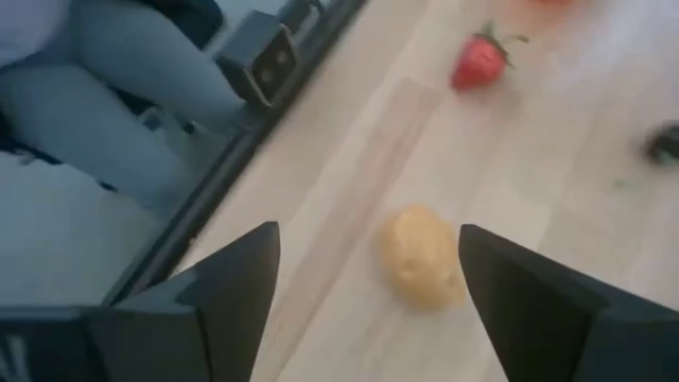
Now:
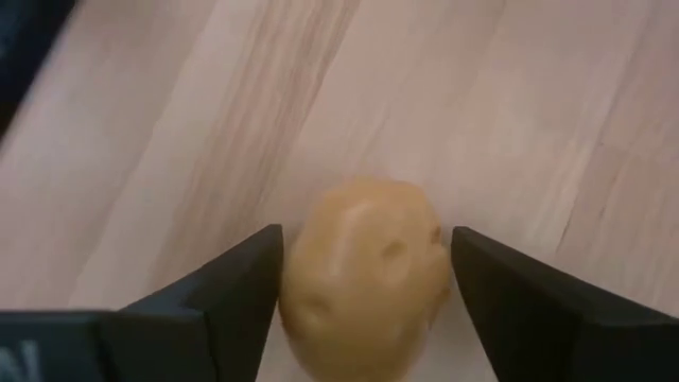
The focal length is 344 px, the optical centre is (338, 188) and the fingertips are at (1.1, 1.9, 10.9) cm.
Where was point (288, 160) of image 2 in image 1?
[386, 197]
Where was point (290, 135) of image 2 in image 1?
[388, 185]
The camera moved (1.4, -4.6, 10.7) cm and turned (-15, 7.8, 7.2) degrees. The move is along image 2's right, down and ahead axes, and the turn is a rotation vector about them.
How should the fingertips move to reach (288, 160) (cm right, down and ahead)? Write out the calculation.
Same point in image 1: (386, 197)
Lens distortion: small
With the camera's turn undone = (386, 197) rotated by (15, -7.8, -7.2) degrees = (334, 103)
Disparity in y = 103 − 160 = -57 px
Pixels from centre = 103 − 188 = -85 px
Depth = (focal length × move down − pixels from centre × move ahead) / disparity = (344 × (-4.6) − (-85) × 10.7) / (-57) = (-1582.4 − (-909.5)) / (-57) = -672.9 / (-57) = 11.8 cm
Right of the camera = (x − centre x) × depth / focal length = (288 − 338) × 11.8 / 344 = -1.7 cm
Down from the camera = (y − centre y) × depth / focal length = (160 − 188) × 11.8 / 344 = -1.0 cm
Offset = (right, down, depth) − fingertips = (-1.7, -1.0, 11.8) − (1.1, 1.9, 10.9) = (-2.8, -2.9, 0.9) cm
Between the fingers? no
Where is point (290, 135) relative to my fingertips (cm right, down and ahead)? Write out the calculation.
Same point in image 1: (388, 185)
Lens distortion: small
With the camera's turn undone = (388, 185) rotated by (15, -7.8, -7.2) degrees = (335, 90)
Disparity in x = 335 − 290 = 45 px
Pixels from centre = 335 − 338 = -3 px
Depth = (focal length × move right − pixels from centre × move ahead) / disparity = (344 × 1.4 − (-3) × 10.7) / 45 = (481.6 − (-32.1)) / 45 = 513.7 / 45 = 11.4 cm
Right of the camera = (x − centre x) × depth / focal length = (290 − 338) × 11.4 / 344 = -1.6 cm
Down from the camera = (y − centre y) × depth / focal length = (135 − 188) × 11.4 / 344 = -1.8 cm
Offset = (right, down, depth) − fingertips = (-1.6, -1.8, 11.4) − (1.1, 1.9, 10.9) = (-2.7, -3.7, 0.5) cm
Between the fingers? no
